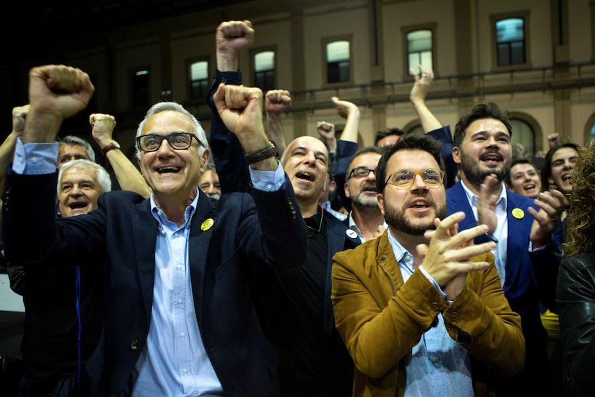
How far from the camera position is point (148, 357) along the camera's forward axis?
187 centimetres

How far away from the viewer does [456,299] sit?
1695 millimetres

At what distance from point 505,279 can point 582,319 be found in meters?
1.08

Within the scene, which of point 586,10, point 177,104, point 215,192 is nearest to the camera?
point 177,104

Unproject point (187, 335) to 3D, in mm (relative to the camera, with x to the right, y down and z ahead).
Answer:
(-421, 527, 1841)

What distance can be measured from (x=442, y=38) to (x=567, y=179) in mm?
12672

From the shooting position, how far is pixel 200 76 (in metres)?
18.5

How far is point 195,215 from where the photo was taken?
199cm

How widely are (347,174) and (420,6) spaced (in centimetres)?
1382

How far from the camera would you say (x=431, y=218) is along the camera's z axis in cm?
207

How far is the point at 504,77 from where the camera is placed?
593 inches

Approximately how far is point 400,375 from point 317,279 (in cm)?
74

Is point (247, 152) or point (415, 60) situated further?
point (415, 60)

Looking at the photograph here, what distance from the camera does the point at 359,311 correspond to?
189 centimetres

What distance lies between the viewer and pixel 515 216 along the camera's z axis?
2.89 m

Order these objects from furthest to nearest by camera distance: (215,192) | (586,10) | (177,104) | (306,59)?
1. (306,59)
2. (586,10)
3. (215,192)
4. (177,104)

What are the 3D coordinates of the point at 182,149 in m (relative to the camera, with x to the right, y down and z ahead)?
(-0.48, -0.20, 1.98)

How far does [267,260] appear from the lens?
1786 mm

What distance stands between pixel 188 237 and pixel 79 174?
126 centimetres

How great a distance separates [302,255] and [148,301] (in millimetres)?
621

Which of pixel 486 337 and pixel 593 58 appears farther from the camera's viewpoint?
pixel 593 58

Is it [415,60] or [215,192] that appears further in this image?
[415,60]

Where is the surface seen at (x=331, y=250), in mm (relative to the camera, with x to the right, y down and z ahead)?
(181, 278, 2568)
